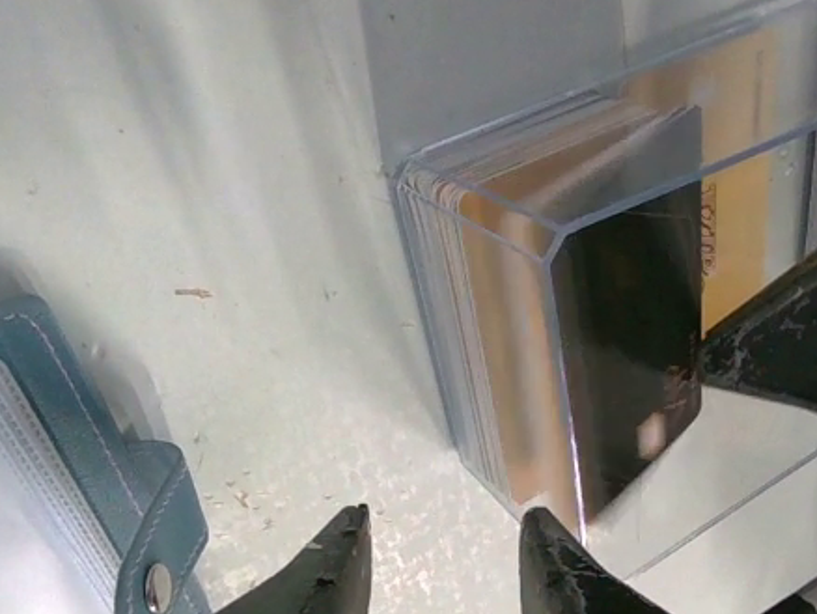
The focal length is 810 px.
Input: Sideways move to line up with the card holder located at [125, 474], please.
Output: It's 3 inches to the left.
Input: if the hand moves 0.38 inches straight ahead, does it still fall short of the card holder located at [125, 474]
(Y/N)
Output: Y
